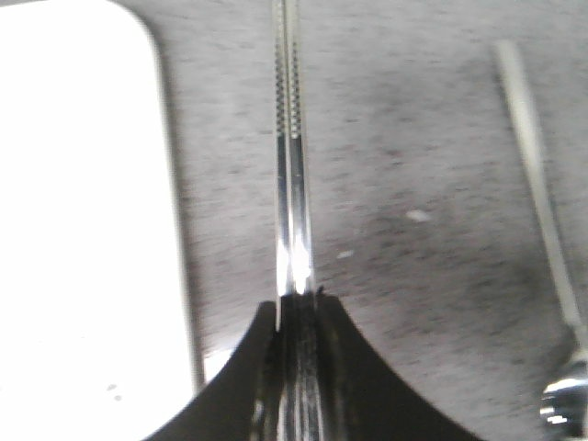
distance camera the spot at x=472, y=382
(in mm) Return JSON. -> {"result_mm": 197}
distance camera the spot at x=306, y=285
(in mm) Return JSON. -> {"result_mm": 106}
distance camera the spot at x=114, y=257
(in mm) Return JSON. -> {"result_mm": 213}
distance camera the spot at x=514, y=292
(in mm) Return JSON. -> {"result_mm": 198}
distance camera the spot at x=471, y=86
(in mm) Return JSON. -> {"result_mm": 207}
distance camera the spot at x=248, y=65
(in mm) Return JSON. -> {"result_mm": 216}
